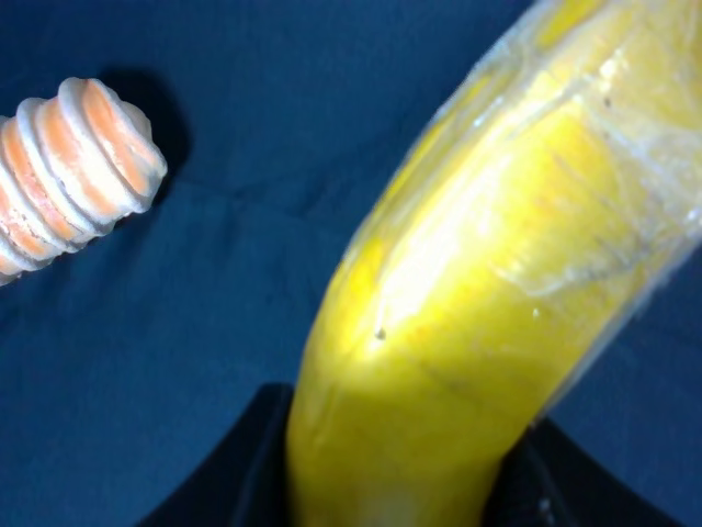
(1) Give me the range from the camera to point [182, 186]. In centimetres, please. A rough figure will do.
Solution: 31 cm
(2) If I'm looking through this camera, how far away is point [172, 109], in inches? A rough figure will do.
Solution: 12 in
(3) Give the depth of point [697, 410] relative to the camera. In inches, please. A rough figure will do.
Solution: 11 in
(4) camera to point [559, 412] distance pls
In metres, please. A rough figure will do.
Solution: 0.30 m
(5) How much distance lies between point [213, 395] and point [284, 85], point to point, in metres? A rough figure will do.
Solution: 0.15 m
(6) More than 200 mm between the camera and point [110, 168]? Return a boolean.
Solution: true
